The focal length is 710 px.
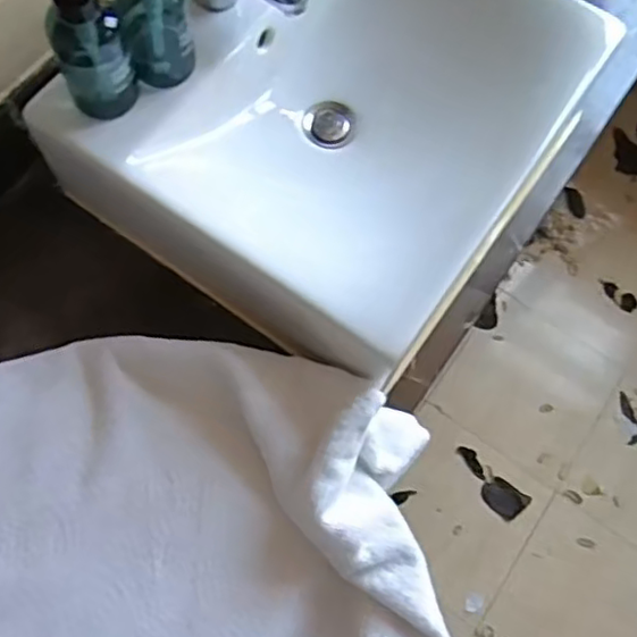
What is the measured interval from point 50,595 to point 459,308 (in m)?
0.497

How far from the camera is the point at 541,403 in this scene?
147.0cm

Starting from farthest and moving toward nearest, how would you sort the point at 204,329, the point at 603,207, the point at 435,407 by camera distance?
the point at 603,207, the point at 435,407, the point at 204,329

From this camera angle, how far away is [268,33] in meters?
0.794

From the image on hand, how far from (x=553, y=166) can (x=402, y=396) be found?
1.139 ft

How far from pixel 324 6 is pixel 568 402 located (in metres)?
0.974

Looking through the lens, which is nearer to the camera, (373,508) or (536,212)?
(373,508)

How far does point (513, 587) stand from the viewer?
1335mm

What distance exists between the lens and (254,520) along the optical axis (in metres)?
0.669

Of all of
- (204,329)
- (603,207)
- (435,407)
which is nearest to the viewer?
(204,329)

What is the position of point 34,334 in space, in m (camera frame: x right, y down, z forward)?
(-0.311, 0.017, 0.780)

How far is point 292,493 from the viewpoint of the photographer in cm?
65.4

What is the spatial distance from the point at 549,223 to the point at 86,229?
44.04 inches

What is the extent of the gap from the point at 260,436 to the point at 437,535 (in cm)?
81.4

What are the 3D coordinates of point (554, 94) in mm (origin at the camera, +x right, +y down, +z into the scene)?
(261, -247, 783)

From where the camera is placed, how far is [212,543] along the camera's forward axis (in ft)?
2.198

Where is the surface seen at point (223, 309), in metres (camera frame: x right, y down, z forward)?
(-0.106, -0.010, 0.788)

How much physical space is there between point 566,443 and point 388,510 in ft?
2.918

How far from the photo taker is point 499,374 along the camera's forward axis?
4.901ft

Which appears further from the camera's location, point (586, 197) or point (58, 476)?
point (586, 197)

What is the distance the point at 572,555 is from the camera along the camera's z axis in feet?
4.426

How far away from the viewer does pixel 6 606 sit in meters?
0.651

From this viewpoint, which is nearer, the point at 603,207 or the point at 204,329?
the point at 204,329
